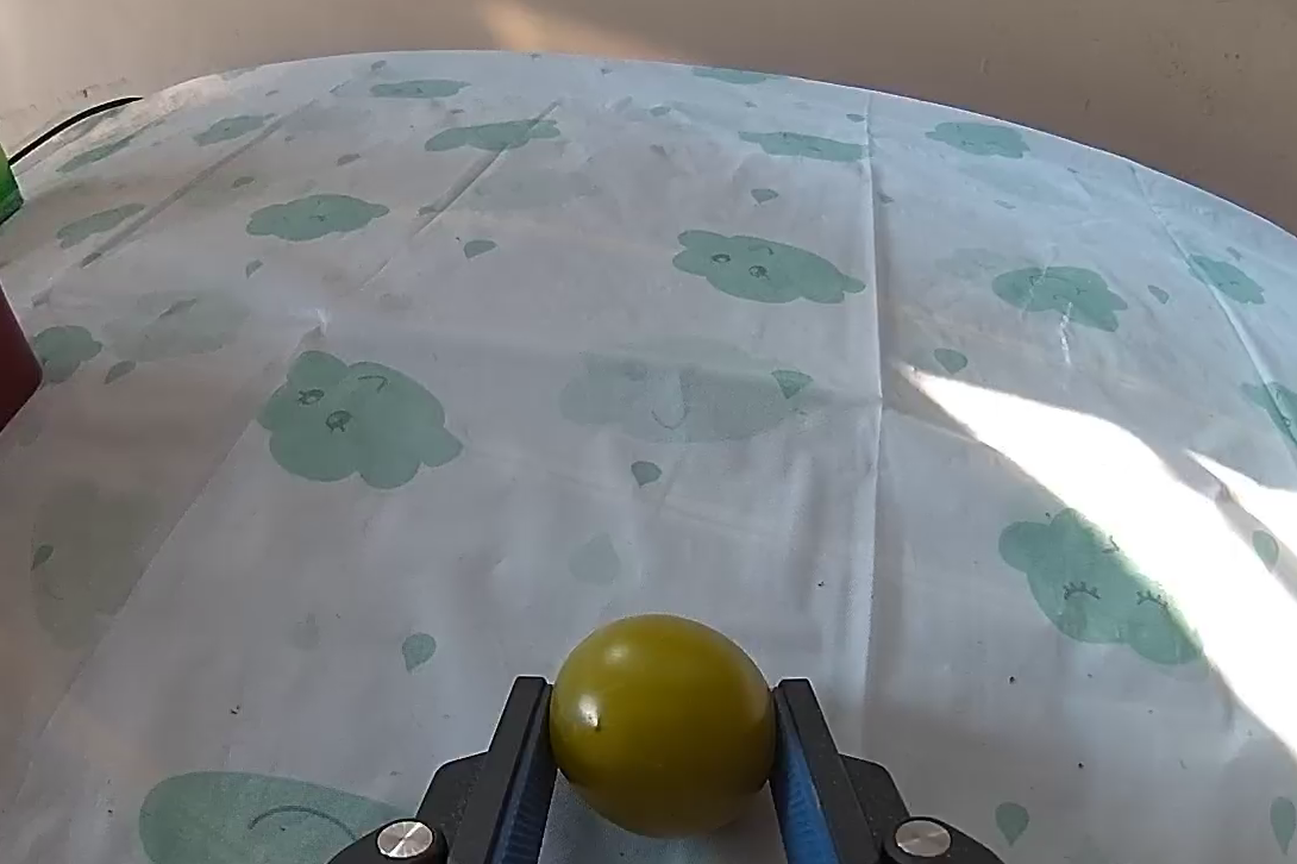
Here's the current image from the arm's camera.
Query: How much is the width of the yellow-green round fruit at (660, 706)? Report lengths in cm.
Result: 3.4 centimetres
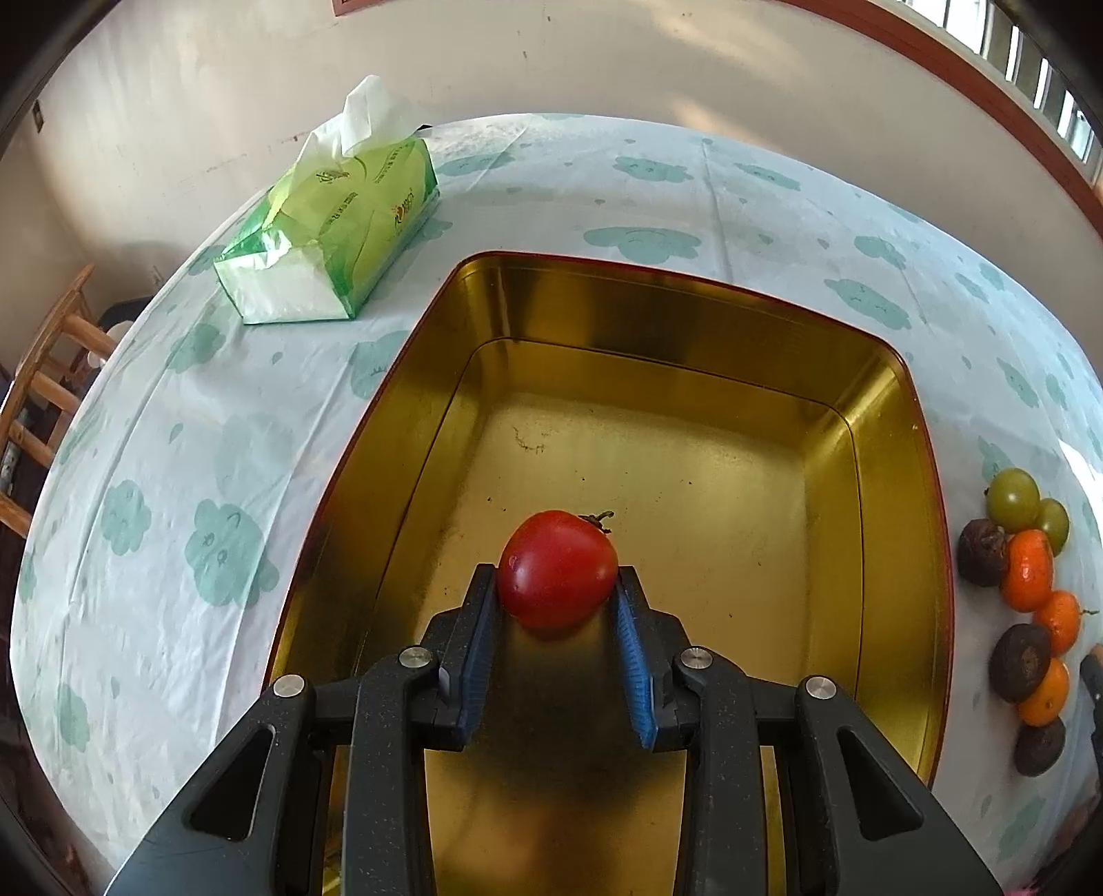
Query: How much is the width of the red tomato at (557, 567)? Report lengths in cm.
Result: 3.0 centimetres
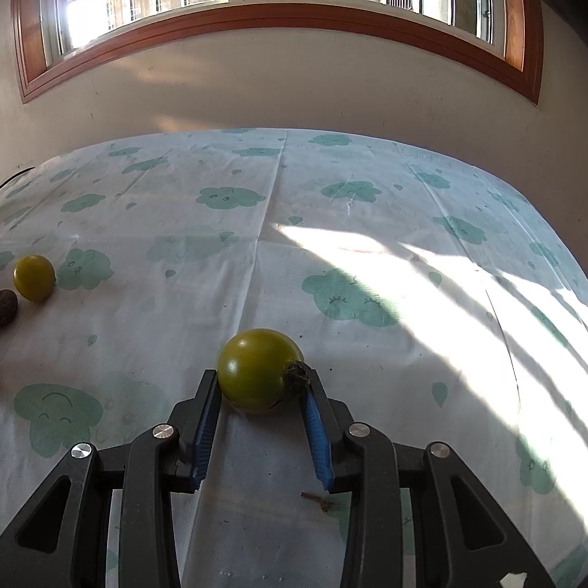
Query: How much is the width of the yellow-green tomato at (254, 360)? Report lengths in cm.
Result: 2.8 centimetres
